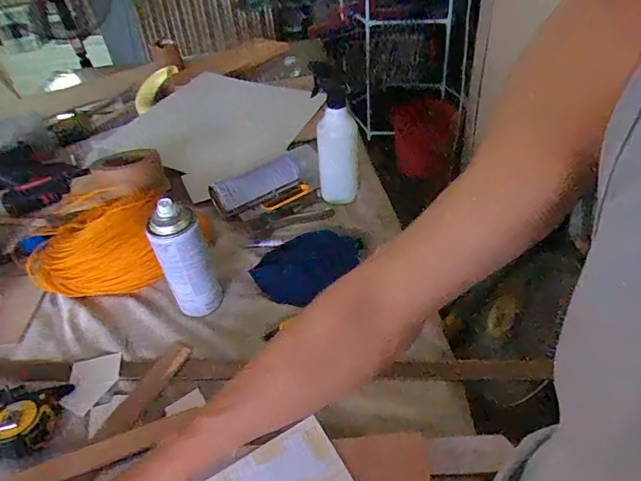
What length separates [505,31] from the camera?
3.551ft

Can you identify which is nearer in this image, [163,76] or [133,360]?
[133,360]

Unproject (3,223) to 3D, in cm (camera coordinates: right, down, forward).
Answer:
(-59.7, -3.2, 84.1)

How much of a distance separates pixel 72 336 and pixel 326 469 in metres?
0.398

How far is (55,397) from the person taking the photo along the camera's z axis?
0.554 m

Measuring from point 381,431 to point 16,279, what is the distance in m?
0.618

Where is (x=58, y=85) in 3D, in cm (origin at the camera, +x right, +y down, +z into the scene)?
(-102.9, -60.8, 175.2)

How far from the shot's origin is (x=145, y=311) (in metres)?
0.648

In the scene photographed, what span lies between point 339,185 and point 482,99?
58.7 centimetres

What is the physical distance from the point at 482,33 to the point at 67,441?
112.7cm

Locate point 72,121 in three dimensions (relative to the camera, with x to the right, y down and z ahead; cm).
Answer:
(-62.2, -29.8, 111.6)

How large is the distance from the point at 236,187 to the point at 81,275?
0.283m

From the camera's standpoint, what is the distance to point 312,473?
1.534 ft

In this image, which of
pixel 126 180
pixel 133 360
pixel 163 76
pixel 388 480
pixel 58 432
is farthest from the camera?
pixel 163 76

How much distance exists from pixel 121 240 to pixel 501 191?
1.805ft

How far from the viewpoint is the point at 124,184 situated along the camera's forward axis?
77.1 cm

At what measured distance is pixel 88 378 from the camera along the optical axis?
0.576 m

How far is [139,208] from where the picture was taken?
67.5 cm

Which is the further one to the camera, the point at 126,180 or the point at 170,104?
the point at 170,104

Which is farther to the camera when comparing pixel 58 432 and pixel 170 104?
pixel 170 104

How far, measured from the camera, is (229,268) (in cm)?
69.8

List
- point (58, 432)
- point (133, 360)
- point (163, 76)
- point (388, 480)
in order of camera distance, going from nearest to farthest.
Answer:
point (388, 480) < point (58, 432) < point (133, 360) < point (163, 76)

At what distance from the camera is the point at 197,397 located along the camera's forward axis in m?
0.538
